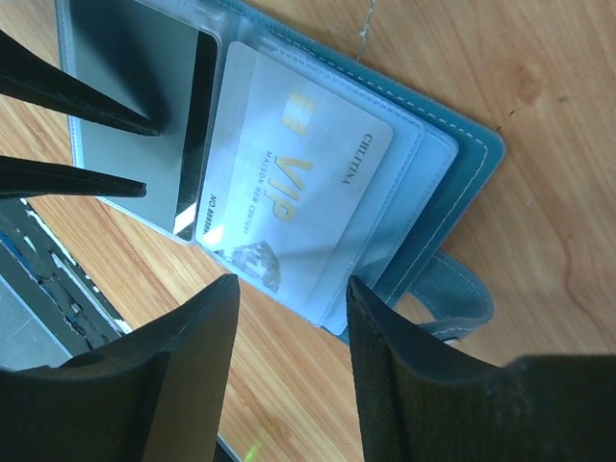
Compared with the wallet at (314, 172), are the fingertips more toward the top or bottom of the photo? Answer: Bottom.
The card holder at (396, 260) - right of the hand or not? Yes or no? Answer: Yes.
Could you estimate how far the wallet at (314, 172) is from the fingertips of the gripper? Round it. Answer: 4 cm.
